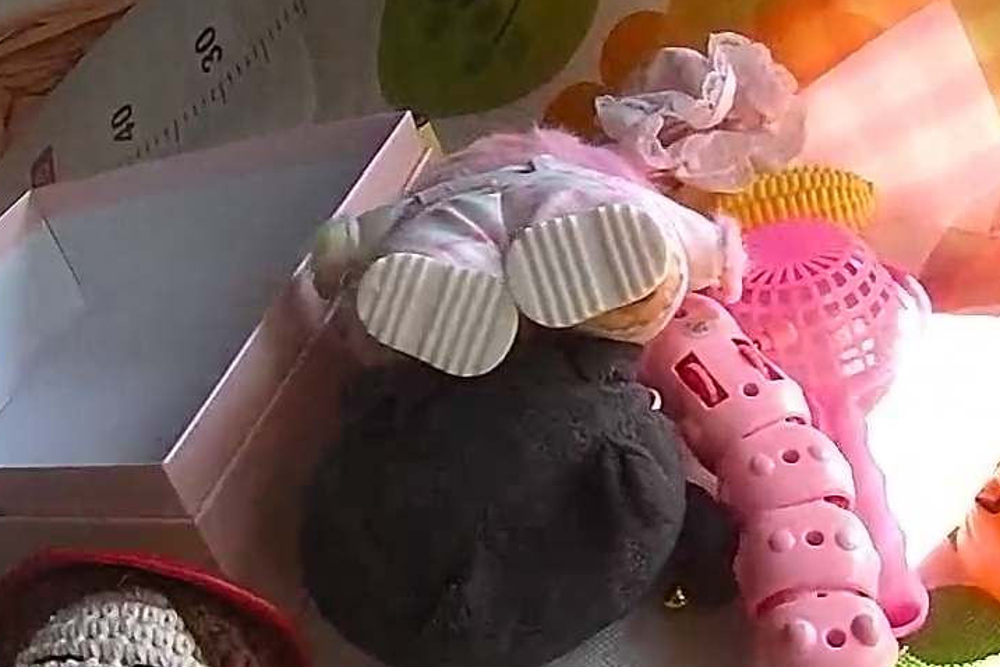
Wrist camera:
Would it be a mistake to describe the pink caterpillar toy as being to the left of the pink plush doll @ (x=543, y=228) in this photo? Yes
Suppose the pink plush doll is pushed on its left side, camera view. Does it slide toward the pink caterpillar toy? Yes
